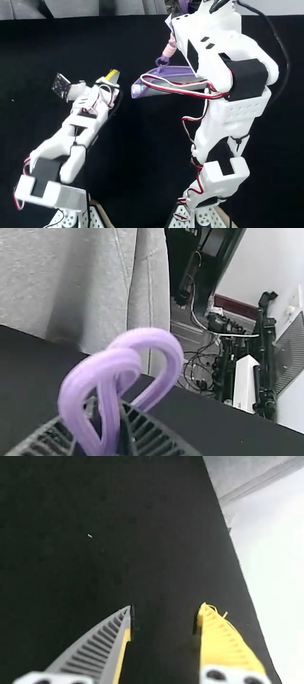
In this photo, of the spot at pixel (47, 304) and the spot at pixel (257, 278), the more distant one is the spot at pixel (257, 278).
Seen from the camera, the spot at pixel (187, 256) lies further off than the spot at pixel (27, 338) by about one hundred twenty-two centimetres.
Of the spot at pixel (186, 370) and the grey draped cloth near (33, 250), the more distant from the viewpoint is the spot at pixel (186, 370).
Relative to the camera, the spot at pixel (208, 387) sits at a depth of one hundred fifty centimetres.
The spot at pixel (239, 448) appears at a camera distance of forty-eight centimetres.
